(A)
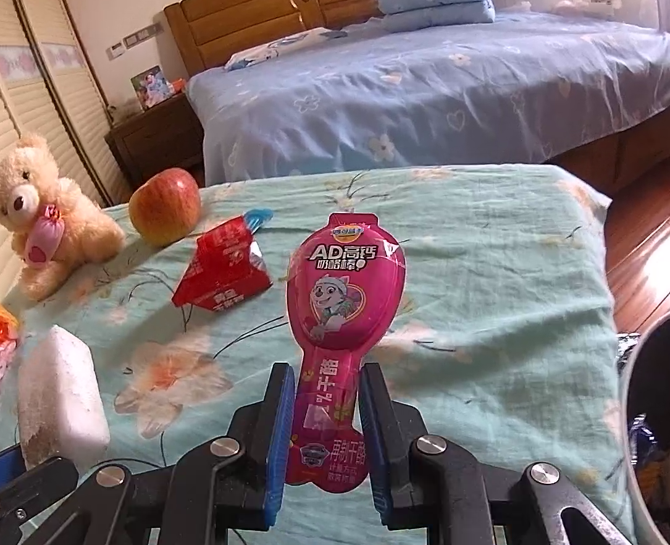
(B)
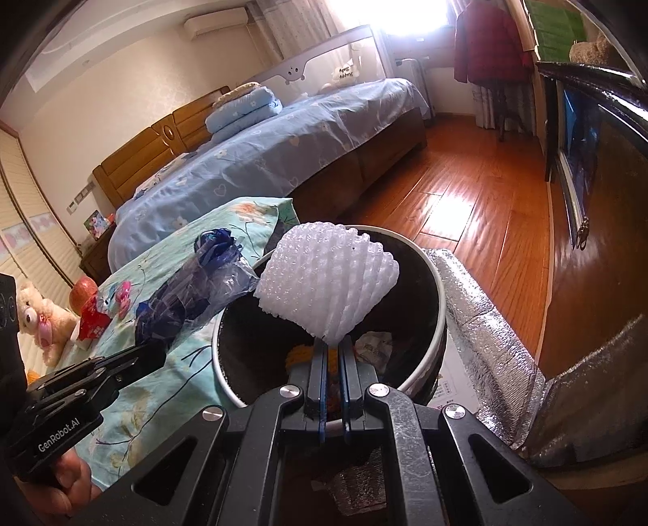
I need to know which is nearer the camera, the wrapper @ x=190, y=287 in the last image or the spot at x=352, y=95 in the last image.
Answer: That would be the wrapper @ x=190, y=287 in the last image.
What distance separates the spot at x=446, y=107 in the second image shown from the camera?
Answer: That's 65.3 inches.
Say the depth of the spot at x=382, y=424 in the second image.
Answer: Around 2.7 inches.
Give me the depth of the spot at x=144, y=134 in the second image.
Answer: It's 61.3 inches away.
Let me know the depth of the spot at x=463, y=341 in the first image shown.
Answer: It's 7.7 inches away.
